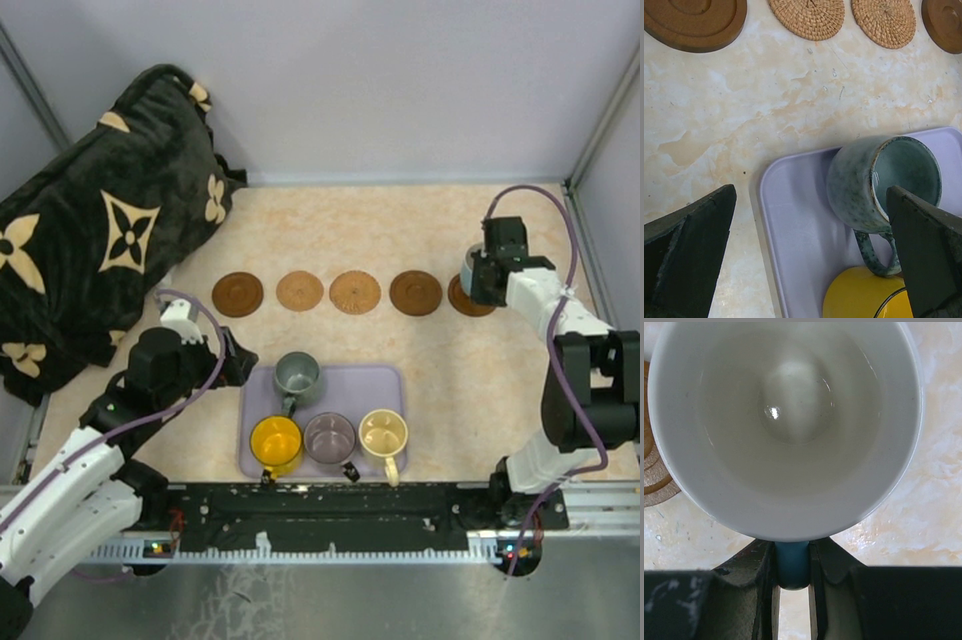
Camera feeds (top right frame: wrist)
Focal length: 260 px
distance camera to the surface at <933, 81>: 37 cm
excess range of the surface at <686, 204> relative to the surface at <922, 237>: 14 cm
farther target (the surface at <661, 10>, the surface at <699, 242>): the surface at <661, 10>
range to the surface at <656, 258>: 8 cm
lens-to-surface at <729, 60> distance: 27 cm
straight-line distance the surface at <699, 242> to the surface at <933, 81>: 38 cm
